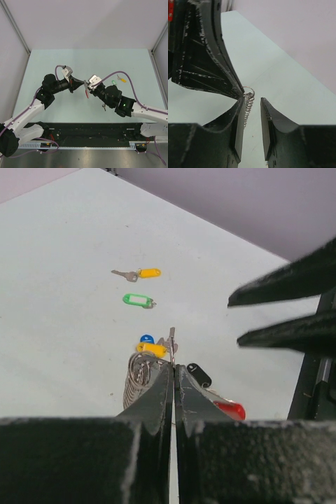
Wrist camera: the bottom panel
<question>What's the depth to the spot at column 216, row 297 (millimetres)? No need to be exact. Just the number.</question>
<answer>545</answer>
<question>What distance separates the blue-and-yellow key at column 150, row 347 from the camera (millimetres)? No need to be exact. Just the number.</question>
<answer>439</answer>
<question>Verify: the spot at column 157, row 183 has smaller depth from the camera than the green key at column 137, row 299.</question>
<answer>no</answer>
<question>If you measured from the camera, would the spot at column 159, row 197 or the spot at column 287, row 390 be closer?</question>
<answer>spot at column 287, row 390</answer>
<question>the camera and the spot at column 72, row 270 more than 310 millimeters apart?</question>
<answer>yes</answer>
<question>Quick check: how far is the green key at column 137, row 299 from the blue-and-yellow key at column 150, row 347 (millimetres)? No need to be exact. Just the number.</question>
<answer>106</answer>
